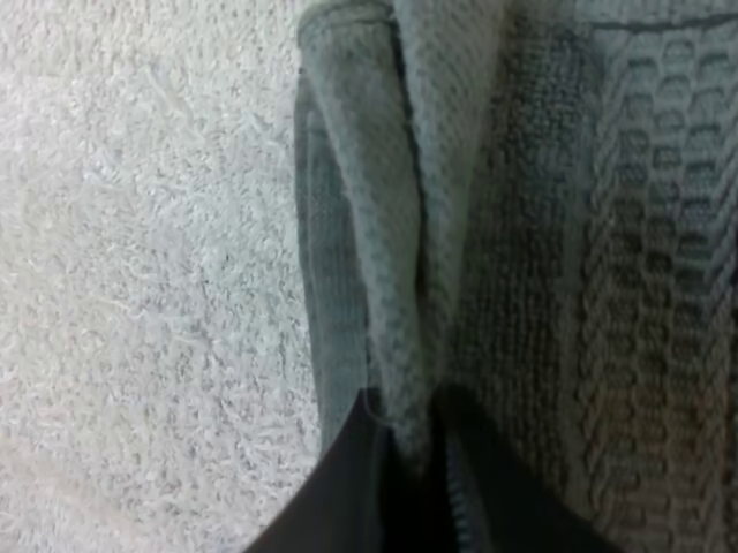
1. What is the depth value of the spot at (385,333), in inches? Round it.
4
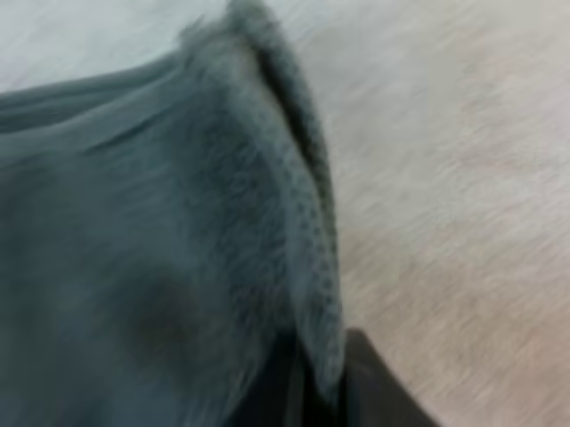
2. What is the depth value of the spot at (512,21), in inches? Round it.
8
